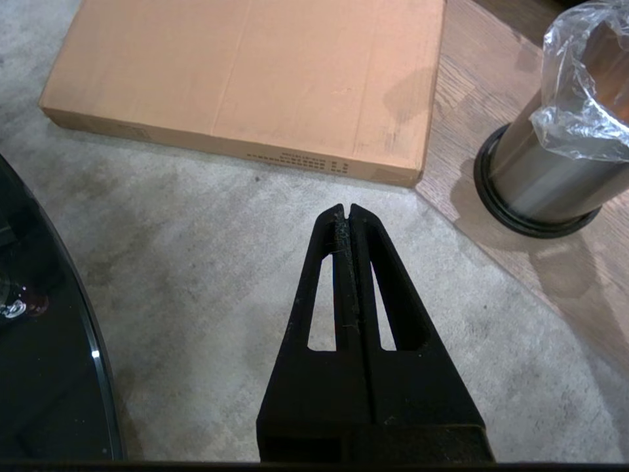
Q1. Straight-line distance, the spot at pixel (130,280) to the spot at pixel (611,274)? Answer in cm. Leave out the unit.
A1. 84.3

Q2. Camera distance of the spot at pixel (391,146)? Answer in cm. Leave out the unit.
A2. 74.5

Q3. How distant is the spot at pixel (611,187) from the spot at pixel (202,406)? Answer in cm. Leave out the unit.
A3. 69.4

